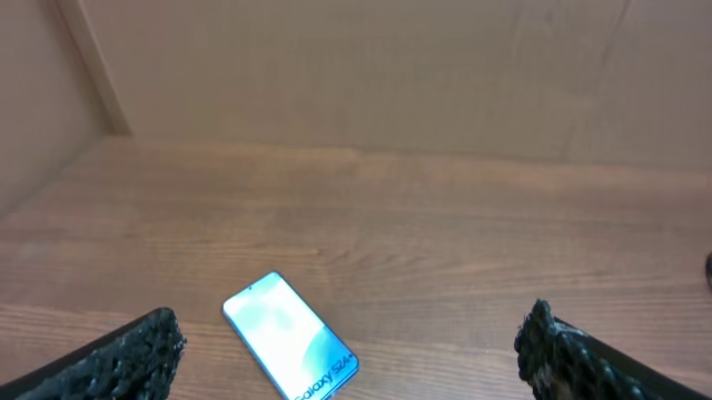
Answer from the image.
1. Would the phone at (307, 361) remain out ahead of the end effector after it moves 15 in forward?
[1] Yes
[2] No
2
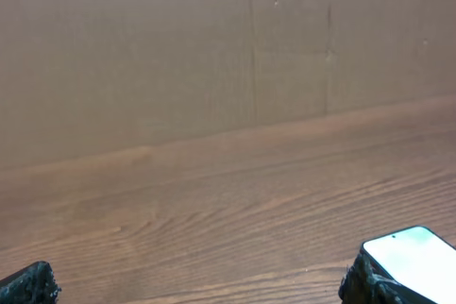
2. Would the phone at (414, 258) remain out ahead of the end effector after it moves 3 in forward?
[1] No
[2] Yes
2
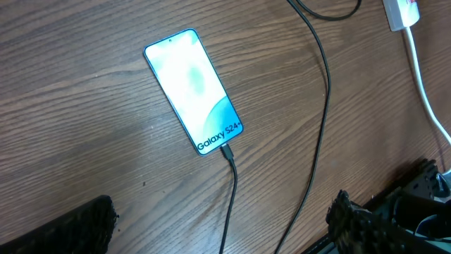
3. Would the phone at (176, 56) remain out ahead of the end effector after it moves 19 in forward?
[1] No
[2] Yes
1
